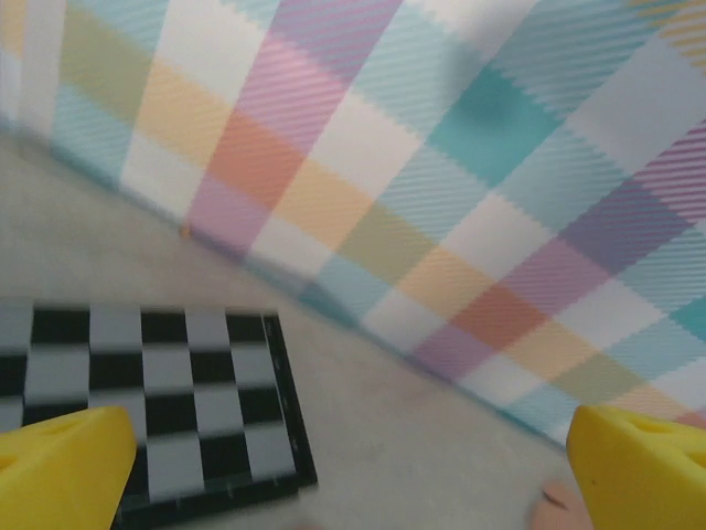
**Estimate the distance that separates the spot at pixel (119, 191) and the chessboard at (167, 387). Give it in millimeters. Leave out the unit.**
283

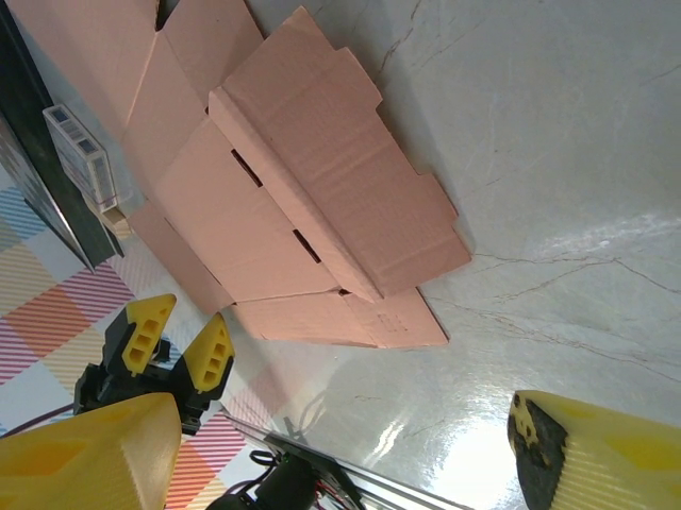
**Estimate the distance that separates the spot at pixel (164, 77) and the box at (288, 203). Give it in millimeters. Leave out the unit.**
98

